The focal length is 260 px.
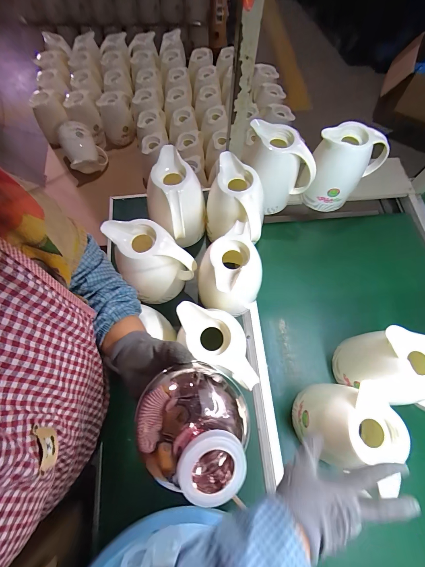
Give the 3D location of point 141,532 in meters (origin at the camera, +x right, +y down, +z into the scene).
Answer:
(-0.106, 0.372, 0.394)

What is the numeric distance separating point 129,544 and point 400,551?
0.56m

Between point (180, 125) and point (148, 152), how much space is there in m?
0.24

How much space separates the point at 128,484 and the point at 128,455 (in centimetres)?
5.0

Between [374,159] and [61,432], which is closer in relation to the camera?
[61,432]

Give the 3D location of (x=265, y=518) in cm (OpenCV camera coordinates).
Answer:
(5.5, 24.2, 27.3)

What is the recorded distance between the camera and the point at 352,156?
0.64m

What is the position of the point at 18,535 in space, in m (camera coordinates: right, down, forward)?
(-0.181, 0.235, 0.247)

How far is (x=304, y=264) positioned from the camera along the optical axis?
738mm

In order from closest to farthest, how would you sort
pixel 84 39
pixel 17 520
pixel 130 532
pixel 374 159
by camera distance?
pixel 17 520
pixel 130 532
pixel 374 159
pixel 84 39

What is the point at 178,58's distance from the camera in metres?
1.34

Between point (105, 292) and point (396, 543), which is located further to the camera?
point (396, 543)

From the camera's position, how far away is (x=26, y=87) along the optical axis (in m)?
1.29

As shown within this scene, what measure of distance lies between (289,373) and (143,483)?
376mm

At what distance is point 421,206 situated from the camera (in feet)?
2.66

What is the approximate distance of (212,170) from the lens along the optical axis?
118.5cm

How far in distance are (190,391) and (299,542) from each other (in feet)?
0.58

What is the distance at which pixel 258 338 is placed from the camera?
75.8 centimetres

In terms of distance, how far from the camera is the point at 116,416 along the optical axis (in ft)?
1.82

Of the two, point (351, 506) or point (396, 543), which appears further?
point (396, 543)

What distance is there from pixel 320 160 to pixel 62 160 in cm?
124.4

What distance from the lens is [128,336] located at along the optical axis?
37.2 centimetres

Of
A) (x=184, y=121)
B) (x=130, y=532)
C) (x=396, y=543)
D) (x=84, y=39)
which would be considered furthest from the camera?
(x=84, y=39)
